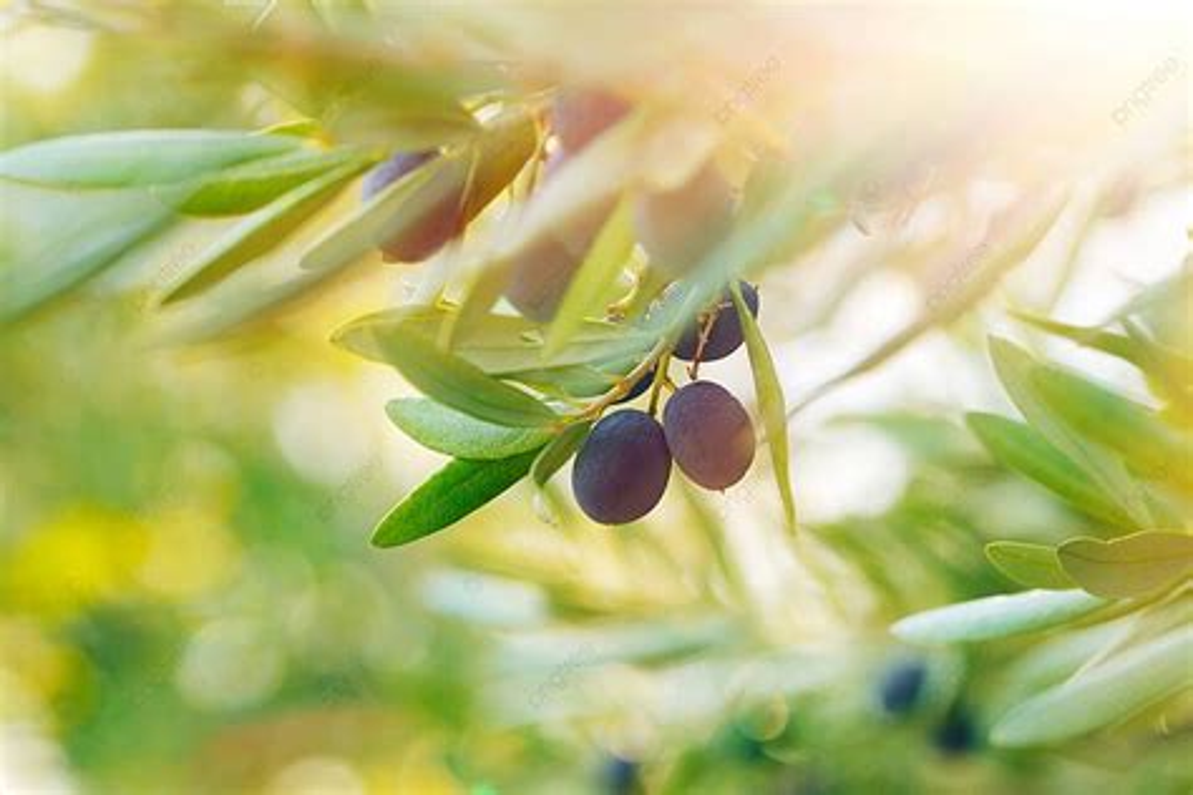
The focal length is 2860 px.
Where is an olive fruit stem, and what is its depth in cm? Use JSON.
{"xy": [622, 383], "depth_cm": 53.9}
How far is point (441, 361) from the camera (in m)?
0.49
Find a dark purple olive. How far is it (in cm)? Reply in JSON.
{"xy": [683, 222], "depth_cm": 47.9}
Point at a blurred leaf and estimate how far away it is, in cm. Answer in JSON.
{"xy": [492, 340], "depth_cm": 52.5}
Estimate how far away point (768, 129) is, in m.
0.49
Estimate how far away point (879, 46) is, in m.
0.48
